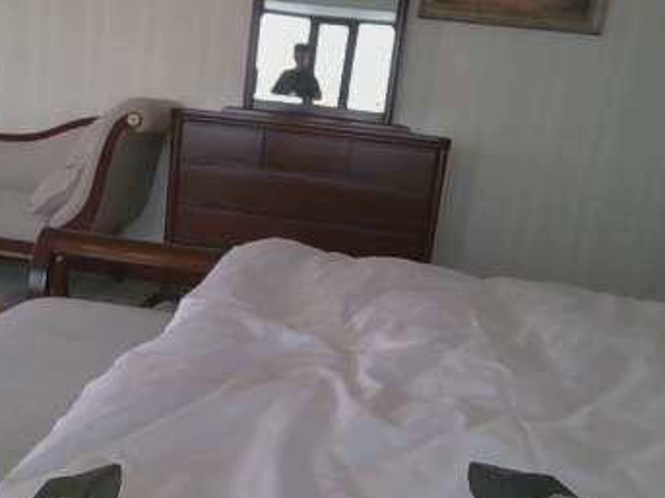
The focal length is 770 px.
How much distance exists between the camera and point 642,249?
367.8cm

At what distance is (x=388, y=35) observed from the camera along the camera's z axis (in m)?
3.536

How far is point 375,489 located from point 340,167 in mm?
2561

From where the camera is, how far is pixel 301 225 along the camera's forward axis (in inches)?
127.67

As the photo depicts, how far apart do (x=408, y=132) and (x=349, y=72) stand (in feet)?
1.500

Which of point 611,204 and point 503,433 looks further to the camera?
point 611,204

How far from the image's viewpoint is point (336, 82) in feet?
11.732

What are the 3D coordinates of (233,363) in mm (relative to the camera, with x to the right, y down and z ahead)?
(-121, 139, 915)

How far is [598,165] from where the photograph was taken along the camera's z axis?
3627 mm

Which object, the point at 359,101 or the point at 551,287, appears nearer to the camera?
the point at 551,287

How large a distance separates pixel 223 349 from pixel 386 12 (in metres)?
2.847

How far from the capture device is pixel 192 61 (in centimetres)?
361.0

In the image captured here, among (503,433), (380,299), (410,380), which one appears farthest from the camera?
(380,299)

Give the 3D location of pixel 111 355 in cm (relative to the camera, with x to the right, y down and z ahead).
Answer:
(-42.2, 20.3, 141.6)

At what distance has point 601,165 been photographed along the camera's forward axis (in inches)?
142.81

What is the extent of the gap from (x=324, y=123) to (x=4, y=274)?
162.6cm

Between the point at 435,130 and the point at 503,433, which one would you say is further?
the point at 435,130

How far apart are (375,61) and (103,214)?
55.29 inches

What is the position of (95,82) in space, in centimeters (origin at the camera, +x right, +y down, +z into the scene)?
(-113.9, -80.1, 364.0)

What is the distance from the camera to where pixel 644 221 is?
365.9 cm

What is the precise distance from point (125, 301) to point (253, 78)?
3.870 feet

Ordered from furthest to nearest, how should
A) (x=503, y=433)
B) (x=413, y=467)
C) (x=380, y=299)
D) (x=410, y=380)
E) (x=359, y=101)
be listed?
(x=359, y=101) > (x=380, y=299) > (x=410, y=380) > (x=503, y=433) > (x=413, y=467)

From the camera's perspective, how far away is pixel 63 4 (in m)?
3.587
